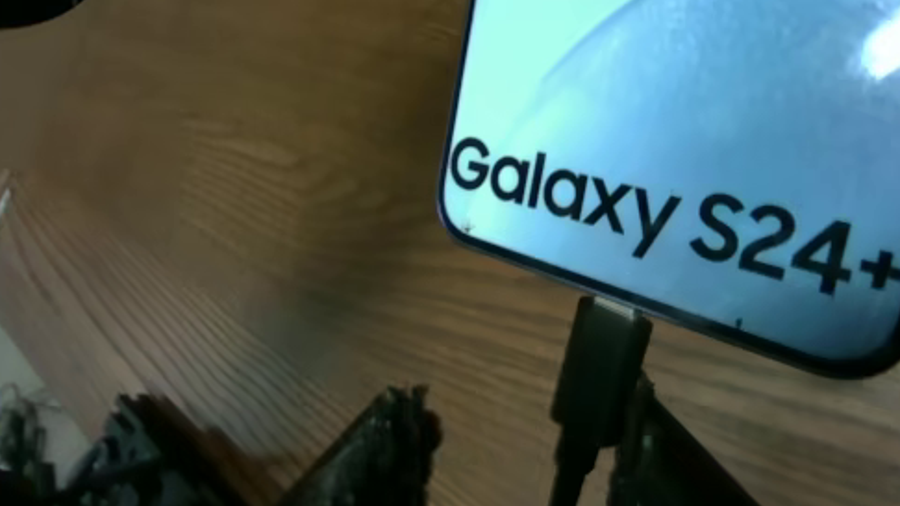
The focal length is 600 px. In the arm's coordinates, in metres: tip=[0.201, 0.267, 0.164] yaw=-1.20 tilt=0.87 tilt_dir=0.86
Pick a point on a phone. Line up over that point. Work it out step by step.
Phone: pixel (739, 23)
Spot straight below the gripper: (740, 409)
Offset right in the image: about 0.040 m
Offset up in the image: about 0.051 m
Image right, in the arm's axes = (cos(yaw), sin(yaw)) = (cos(-1.20), sin(-1.20)) = (0.362, -0.932)
Image up, in the arm's axes = (-sin(yaw), cos(yaw)) = (0.932, 0.362)
Move = offset right * image right + offset up * image up = 0.040 * (0.362, -0.932) + 0.051 * (0.932, 0.362) = (0.062, -0.019) m
New position = tip + move = (0.201, 0.267) + (0.062, -0.019) = (0.263, 0.248) m
Distance to move = sqrt(0.062^2 + (-0.019)^2) = 0.065 m
Already lined up (within 0.02 m)? 0.065 >= 0.02, so no
